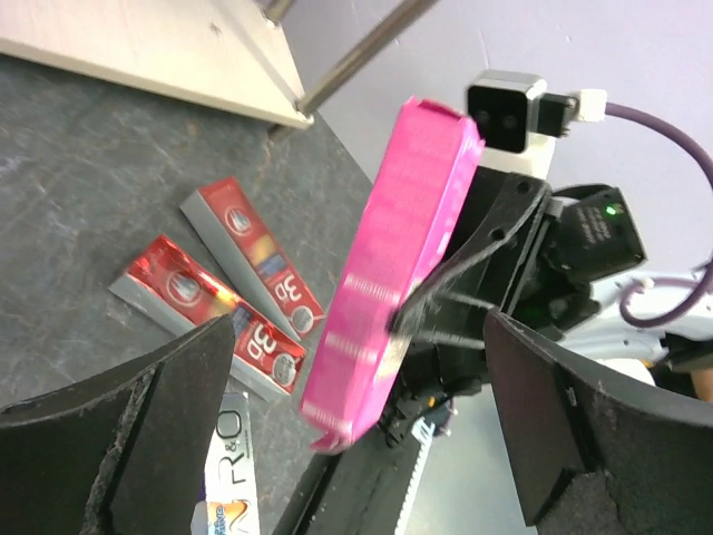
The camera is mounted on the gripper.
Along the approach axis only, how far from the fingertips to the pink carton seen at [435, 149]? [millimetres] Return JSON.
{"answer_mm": 81}
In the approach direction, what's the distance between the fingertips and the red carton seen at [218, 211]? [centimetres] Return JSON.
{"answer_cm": 26.1}
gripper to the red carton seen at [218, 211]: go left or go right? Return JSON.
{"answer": "left"}
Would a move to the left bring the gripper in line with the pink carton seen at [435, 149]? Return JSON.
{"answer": false}
